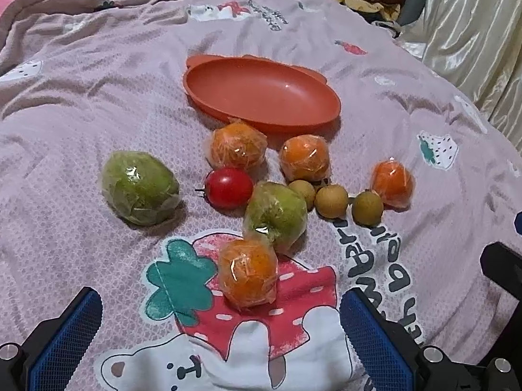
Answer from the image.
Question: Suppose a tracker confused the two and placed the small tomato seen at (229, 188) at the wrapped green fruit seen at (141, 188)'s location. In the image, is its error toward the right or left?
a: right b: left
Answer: b

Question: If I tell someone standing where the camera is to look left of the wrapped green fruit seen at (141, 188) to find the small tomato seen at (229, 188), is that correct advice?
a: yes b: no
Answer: b

